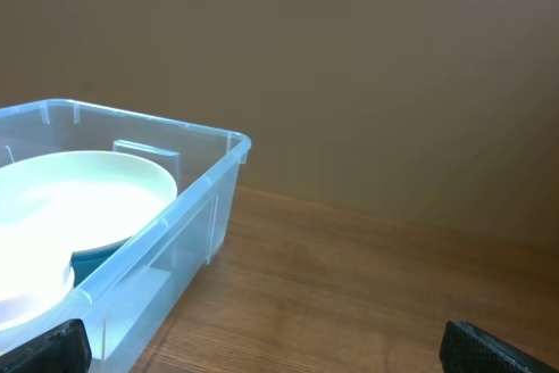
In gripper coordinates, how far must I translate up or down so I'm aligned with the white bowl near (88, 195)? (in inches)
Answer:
Down 4.0 in
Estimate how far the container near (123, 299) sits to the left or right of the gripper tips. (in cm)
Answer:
Left 8.7 cm
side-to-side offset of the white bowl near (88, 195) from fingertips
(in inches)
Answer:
Left 8.8 in
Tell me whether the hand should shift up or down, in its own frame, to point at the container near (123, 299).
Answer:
Down
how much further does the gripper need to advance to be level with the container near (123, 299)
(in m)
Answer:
0.096 m
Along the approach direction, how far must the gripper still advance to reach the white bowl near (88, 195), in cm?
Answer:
32.8 cm
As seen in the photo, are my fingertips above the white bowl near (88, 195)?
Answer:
No
